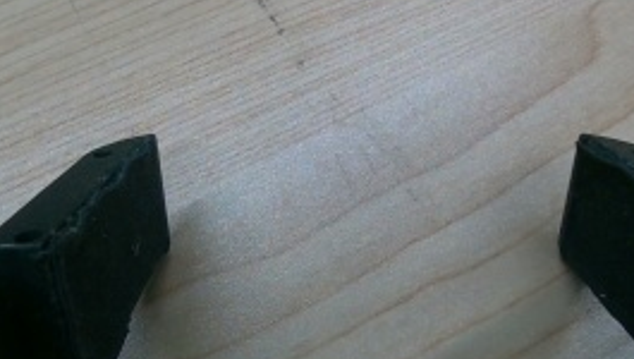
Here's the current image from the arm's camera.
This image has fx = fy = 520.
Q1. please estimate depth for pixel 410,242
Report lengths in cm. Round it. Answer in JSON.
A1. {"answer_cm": 10}

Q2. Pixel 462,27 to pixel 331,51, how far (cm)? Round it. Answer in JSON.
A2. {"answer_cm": 3}

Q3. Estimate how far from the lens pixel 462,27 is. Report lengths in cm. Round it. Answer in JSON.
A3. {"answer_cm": 12}

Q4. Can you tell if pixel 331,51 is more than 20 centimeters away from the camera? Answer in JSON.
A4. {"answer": false}

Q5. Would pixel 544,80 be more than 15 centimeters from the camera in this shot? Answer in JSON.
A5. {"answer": false}

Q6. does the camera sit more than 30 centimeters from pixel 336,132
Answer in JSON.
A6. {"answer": false}

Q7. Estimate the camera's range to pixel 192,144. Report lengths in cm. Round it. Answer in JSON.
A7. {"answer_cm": 11}

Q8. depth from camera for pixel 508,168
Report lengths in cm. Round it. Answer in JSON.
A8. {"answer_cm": 11}

